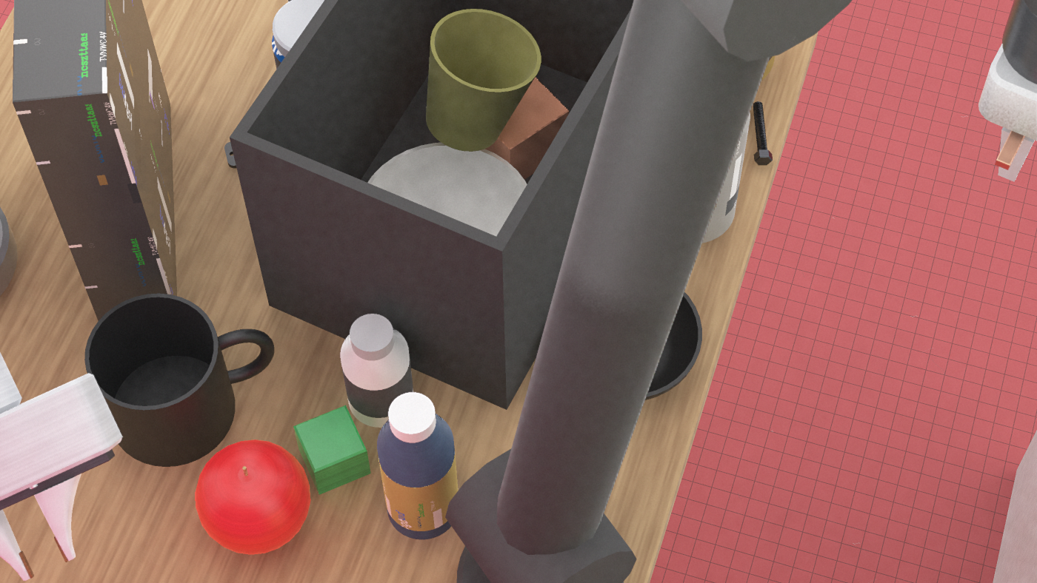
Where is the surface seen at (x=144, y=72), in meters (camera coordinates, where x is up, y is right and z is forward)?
(0.159, -0.272, 1.411)

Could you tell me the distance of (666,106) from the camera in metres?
0.88

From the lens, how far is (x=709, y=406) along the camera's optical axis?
7.150ft

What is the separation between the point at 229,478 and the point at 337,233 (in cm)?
18.1

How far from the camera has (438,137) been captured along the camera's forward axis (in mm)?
1447

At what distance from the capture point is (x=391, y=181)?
1.48 m

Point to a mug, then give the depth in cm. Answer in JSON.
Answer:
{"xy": [162, 369], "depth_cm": 143.1}

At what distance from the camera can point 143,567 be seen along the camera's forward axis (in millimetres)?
1356

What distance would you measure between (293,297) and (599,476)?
0.38 m

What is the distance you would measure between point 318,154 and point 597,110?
22.2cm

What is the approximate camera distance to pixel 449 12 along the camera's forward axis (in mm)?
1555

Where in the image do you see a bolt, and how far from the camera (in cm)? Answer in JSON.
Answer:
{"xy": [761, 136], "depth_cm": 152.6}

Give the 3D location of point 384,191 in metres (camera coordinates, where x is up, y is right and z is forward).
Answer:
(0.064, -0.086, 1.250)

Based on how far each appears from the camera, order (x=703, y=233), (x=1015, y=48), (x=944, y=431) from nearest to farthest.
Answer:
(x=703, y=233) < (x=1015, y=48) < (x=944, y=431)

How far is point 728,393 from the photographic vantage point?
218.7 cm

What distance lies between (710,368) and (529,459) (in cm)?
32.4

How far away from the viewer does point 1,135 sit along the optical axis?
5.064 feet

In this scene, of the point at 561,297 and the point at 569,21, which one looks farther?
the point at 569,21

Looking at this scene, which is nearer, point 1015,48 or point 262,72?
point 1015,48
